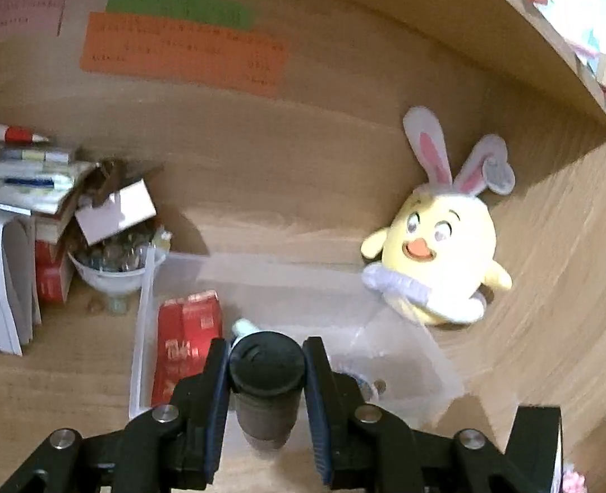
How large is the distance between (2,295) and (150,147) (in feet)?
0.695

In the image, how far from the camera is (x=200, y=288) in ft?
1.022

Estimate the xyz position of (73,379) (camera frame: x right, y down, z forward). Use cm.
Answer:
(-18.5, 10.9, 22.1)

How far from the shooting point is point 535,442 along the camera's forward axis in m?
0.122

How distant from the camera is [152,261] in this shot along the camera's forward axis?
266mm

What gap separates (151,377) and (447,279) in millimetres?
326

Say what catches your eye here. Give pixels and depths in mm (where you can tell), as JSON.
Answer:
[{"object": "dark bottle", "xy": [267, 374], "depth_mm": 105}, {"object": "yellow plush chick", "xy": [436, 245], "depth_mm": 389}, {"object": "clear plastic bin", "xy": [414, 352]}, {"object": "bowl", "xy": [112, 269], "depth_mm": 274}, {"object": "red packet", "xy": [187, 347], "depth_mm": 256}]

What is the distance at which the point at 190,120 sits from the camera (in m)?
0.327

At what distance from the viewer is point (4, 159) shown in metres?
0.209

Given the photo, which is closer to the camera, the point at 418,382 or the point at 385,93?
the point at 418,382

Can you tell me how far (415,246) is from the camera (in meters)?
0.406

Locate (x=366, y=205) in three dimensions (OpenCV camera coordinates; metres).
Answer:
(0.088, -0.057, 0.473)

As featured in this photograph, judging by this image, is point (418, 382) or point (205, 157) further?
point (205, 157)

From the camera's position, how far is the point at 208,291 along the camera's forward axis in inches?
12.43

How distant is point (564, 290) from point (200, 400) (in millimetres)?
433

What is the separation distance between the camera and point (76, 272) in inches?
12.42

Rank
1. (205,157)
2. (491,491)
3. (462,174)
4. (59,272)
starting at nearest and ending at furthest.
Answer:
(491,491), (59,272), (205,157), (462,174)

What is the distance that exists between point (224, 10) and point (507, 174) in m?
0.397
